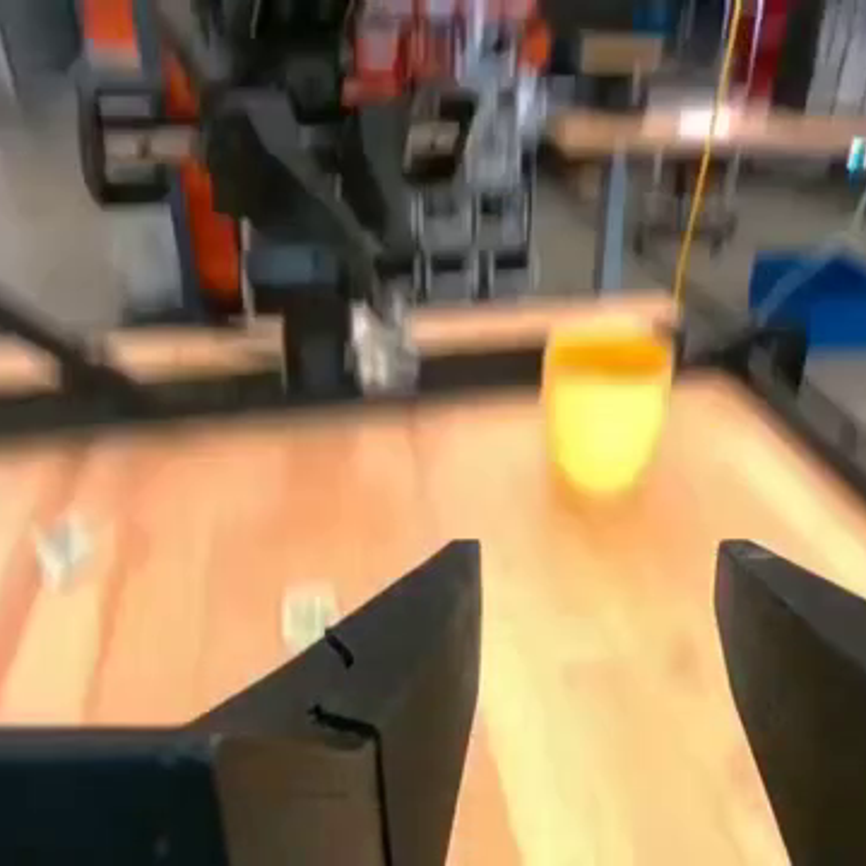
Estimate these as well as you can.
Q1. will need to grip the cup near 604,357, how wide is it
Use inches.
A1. 3.2 inches

